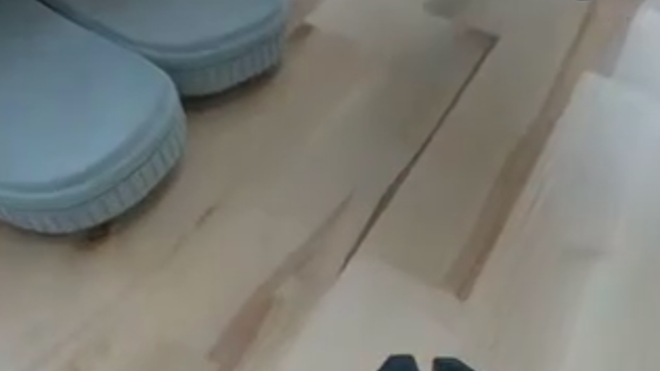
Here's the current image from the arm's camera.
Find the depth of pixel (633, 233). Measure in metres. Roughly 0.281 metres.
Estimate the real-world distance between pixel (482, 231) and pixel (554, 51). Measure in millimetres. Roughly 141 millimetres.
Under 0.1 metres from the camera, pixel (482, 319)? No.
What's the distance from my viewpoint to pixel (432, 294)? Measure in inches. Roughly 9.9 inches.
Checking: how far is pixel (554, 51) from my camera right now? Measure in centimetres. Roughly 36.7 centimetres.
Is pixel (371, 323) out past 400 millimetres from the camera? No.
